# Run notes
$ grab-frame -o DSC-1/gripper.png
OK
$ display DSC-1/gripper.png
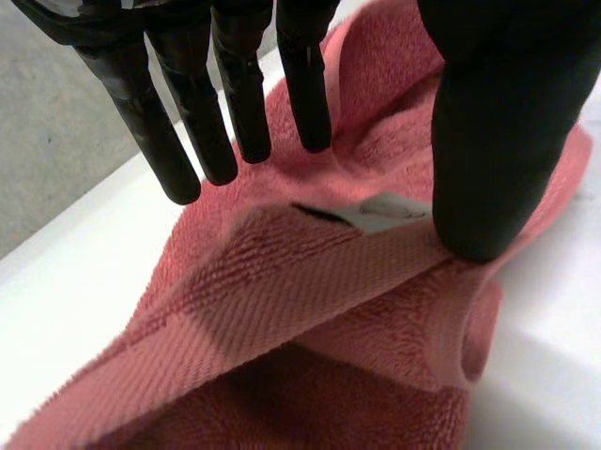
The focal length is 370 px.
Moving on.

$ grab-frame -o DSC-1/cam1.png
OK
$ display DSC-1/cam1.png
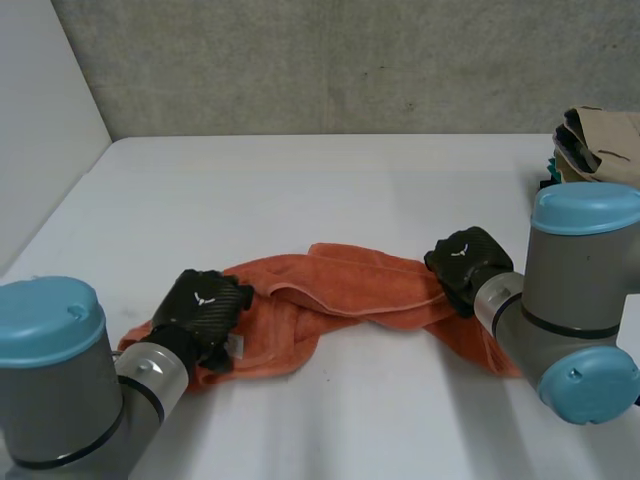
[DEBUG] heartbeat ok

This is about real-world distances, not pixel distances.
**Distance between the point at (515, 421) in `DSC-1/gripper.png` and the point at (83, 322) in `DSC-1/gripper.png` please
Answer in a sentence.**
Going straight from the point at (515, 421) in `DSC-1/gripper.png` to the point at (83, 322) in `DSC-1/gripper.png` covers 13.2 inches.

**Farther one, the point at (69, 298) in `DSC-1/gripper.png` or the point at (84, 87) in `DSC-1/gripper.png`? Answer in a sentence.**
Between the point at (84, 87) in `DSC-1/gripper.png` and the point at (69, 298) in `DSC-1/gripper.png`, the one that lies farther from the camera is the point at (84, 87) in `DSC-1/gripper.png`.

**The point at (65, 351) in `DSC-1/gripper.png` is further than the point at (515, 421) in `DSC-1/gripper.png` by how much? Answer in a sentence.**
Along the optical axis, the point at (65, 351) in `DSC-1/gripper.png` is offset behind the point at (515, 421) in `DSC-1/gripper.png` by 5.8 inches.

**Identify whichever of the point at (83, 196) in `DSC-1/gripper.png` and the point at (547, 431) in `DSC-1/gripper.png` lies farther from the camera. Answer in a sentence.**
Comparing how far the point at (83, 196) in `DSC-1/gripper.png` and the point at (547, 431) in `DSC-1/gripper.png` are from the camera, the farther is the point at (83, 196) in `DSC-1/gripper.png`.

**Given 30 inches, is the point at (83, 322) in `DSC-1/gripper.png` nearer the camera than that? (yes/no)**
Yes.

